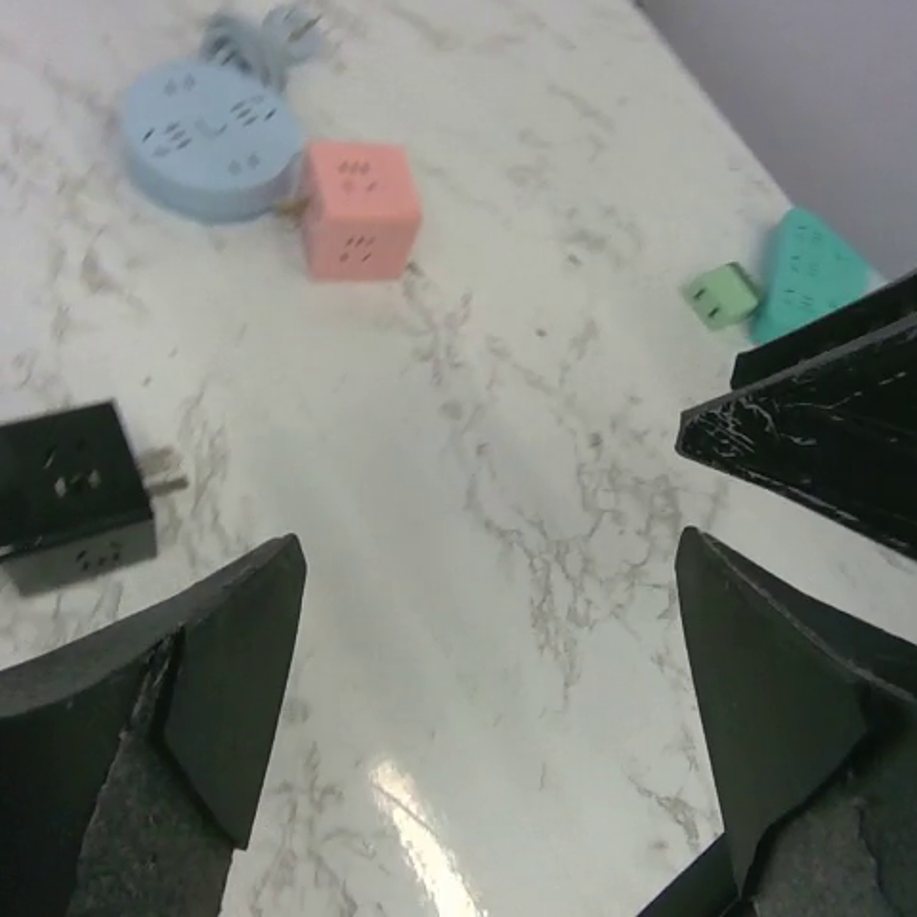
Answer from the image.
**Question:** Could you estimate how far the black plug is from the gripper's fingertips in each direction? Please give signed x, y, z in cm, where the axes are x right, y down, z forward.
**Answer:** (-17.6, -1.2, 15.2)

